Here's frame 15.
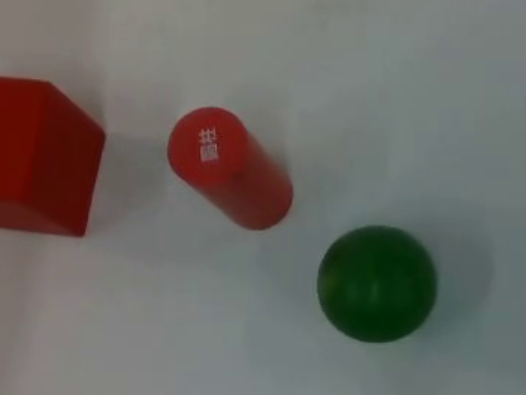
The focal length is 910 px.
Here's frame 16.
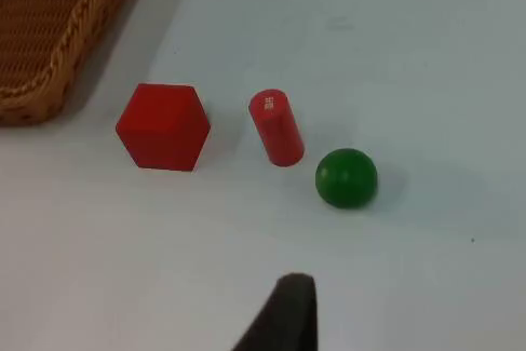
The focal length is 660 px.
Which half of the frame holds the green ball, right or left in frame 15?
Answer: right
